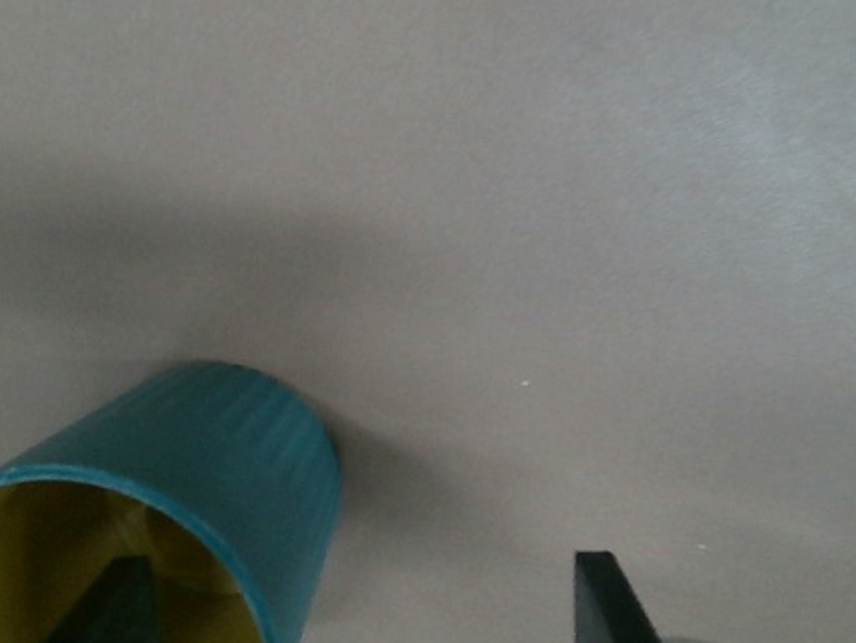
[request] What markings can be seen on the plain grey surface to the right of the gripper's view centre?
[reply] There are a couple of tiny white specks on the grey surface.
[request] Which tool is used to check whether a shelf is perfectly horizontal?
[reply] A spirit level
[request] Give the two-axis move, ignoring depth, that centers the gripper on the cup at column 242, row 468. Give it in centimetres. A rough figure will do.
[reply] 3 left / 2 up
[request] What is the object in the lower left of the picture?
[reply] It is a cup that is blue on the outside and yellow on the inside.
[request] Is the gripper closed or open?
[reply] The gripper is open, with its two dark fingers spread apart.
